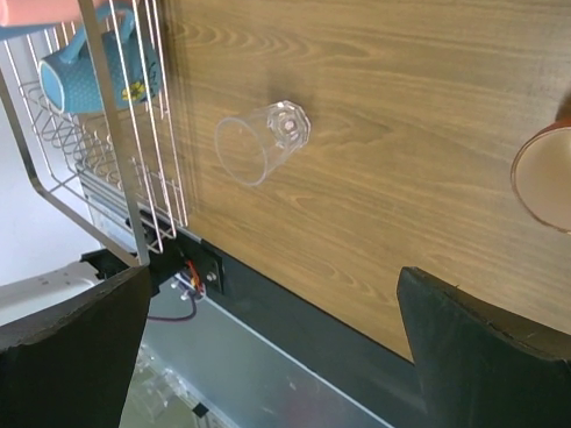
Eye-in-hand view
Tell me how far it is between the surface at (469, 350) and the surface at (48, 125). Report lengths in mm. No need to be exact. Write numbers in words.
Seven hundred seventy-one millimetres
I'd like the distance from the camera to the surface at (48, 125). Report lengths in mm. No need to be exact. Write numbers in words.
Seven hundred nineteen millimetres
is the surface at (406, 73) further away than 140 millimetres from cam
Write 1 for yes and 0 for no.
1
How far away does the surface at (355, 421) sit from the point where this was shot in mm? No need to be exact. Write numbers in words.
Six hundred thirteen millimetres
